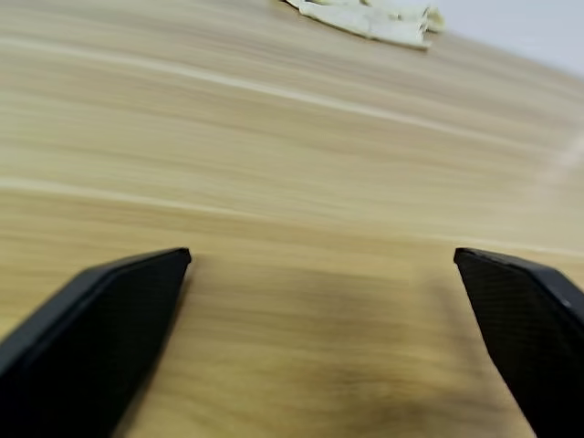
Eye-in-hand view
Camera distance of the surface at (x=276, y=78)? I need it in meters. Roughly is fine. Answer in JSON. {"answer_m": 0.21}
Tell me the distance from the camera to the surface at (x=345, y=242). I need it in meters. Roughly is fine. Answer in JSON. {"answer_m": 0.12}
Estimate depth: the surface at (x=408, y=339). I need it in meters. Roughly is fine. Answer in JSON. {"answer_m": 0.10}
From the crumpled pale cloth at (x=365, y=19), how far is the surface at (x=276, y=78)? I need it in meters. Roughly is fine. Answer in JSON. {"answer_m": 0.20}
